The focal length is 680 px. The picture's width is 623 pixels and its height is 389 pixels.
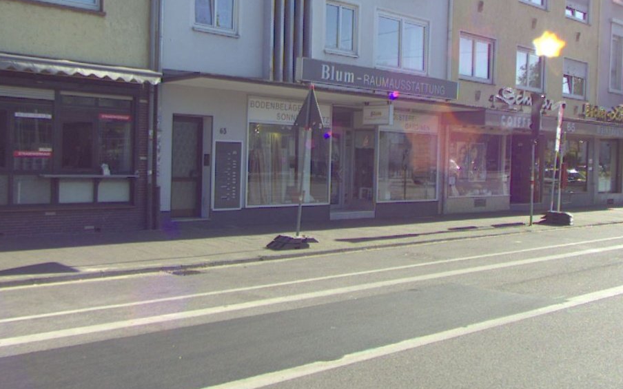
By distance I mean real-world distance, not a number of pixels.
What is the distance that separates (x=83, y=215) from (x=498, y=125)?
15055 mm

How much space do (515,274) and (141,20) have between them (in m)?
8.54

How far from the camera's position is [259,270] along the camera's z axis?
10144 millimetres

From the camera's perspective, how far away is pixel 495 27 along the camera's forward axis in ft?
75.0

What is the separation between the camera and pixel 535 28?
24677 millimetres

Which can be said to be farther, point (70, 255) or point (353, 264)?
point (353, 264)

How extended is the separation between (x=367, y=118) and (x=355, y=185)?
2.43m

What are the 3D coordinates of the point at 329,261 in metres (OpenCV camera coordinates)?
(0.26, 1.05, 11.23)

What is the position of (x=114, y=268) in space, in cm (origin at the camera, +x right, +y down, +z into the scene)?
(-286, 104, 974)

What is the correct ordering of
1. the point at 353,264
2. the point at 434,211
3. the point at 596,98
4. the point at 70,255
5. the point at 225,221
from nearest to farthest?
the point at 70,255, the point at 353,264, the point at 225,221, the point at 434,211, the point at 596,98

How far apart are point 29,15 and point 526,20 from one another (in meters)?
17.7

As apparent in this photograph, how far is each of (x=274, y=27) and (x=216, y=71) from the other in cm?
197

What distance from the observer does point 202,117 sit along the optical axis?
15.2m

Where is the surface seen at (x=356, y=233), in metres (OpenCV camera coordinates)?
(0.94, 0.79, 15.00)

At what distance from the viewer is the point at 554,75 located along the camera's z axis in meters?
25.9

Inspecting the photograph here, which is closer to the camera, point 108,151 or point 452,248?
point 452,248

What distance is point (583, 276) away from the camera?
10.2 m

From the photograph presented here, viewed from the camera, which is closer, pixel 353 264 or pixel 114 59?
pixel 353 264

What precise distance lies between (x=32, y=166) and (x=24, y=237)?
4.33 feet

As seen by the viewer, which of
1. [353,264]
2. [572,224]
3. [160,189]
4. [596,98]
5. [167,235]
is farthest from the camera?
[596,98]

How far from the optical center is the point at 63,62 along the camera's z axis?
11.8 m

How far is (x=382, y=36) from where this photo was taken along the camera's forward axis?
2244 cm

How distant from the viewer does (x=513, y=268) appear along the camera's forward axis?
1081 centimetres
